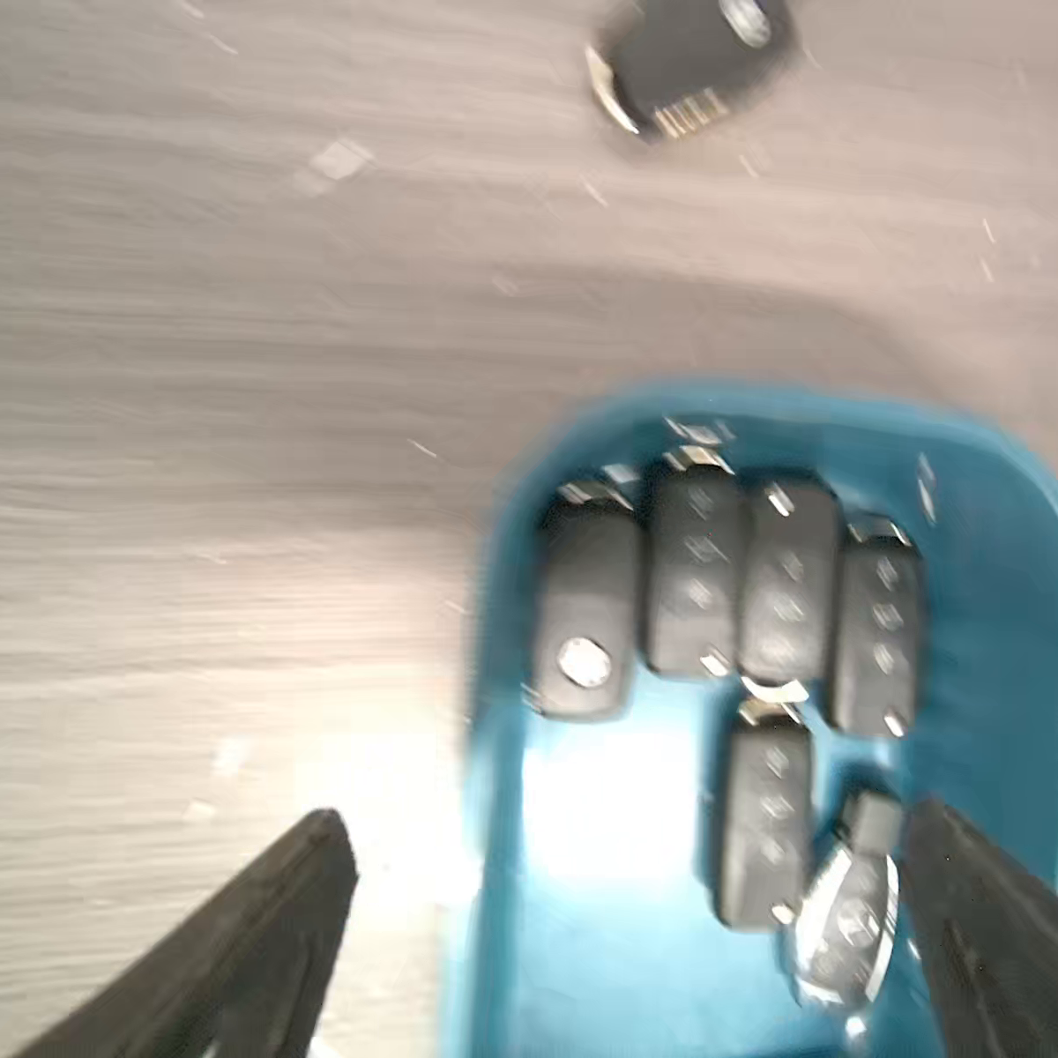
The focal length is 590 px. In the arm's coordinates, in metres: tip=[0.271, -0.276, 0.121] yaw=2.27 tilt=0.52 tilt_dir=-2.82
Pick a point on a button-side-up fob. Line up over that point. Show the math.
Button-side-up fob: at (848, 916)
Spot straight below the gripper: (560, 700)
Gap right in the picture ≈ 0.098 m
Gap up in the picture ≈ -0.077 m
Picture right, in the arm's axes = (cos(yaw), sin(yaw)) = (cos(2.27), sin(2.27)) = (-0.644, 0.765)
Picture up, in the arm's axes = (-sin(yaw), cos(yaw)) = (-0.765, -0.644)
Move = gap right · picture right + gap up · picture up = 0.098 · (-0.644, 0.765) + (-0.077) · (-0.765, -0.644) = (-0.004, 0.125) m
Goal = tip + move = (0.271, -0.276) + (-0.004, 0.125) = (0.267, -0.151) m
Distance to move = √((-0.004)² + 0.125²) = 0.125 m
Lined up already (within 0.02 m)? 0.125 ≥ 0.02, so no
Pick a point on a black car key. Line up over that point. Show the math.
Black car key: at (590, 575)
Spot straight below the gripper: (560, 700)
Gap right in the picture ≈ 0.008 m
Gap up in the picture ≈ 0.033 m
Picture right, in the arm's axes = (cos(yaw), sin(yaw)) = (cos(2.27), sin(2.27)) = (-0.644, 0.765)
Picture up, in the arm's axes = (-sin(yaw), cos(yaw)) = (-0.765, -0.644)
Move = gap right · picture right + gap up · picture up = 0.008 · (-0.644, 0.765) + 0.033 · (-0.765, -0.644) = (-0.030, -0.015) m
Goal = tip + move = (0.271, -0.276) + (-0.030, -0.015) = (0.241, -0.291) m
Distance to move = √((-0.030)² + (-0.015)²) = 0.034 m
Lined up already (within 0.02 m)? 0.034 ≥ 0.02, so no
